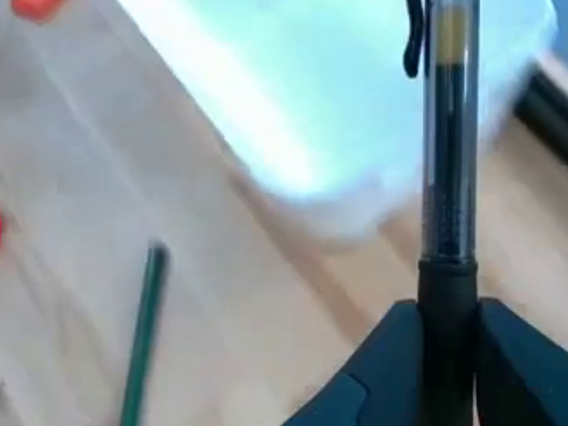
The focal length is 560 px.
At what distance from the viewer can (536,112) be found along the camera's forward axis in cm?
27.0

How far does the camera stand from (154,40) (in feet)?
0.869

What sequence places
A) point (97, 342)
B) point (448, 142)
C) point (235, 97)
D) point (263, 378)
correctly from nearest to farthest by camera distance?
point (448, 142), point (263, 378), point (97, 342), point (235, 97)

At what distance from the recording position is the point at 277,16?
0.324 metres

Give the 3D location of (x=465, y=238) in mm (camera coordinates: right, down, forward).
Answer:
(31, 4, 94)

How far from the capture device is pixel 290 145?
29.7cm

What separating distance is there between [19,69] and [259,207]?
0.161 m

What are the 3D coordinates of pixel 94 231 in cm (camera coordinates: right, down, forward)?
(-9.1, 1.0, 29.8)

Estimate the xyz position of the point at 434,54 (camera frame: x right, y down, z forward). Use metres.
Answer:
(0.026, -0.027, 0.094)

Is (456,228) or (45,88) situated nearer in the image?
(456,228)

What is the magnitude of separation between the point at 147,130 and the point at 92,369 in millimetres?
123

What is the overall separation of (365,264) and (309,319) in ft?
0.121

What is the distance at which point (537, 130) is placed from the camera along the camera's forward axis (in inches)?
10.75

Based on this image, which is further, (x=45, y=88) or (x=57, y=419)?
(x=45, y=88)

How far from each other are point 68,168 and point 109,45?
7.6cm

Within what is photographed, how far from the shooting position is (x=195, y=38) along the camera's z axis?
33.0cm

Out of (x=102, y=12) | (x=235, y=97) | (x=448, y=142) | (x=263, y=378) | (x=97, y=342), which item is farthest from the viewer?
(x=102, y=12)

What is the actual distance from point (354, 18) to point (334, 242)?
132mm

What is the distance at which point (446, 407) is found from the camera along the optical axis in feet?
0.309

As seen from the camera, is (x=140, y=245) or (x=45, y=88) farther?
(x=45, y=88)

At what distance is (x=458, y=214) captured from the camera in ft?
0.306

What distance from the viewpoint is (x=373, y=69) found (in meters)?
0.301

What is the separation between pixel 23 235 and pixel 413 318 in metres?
0.257
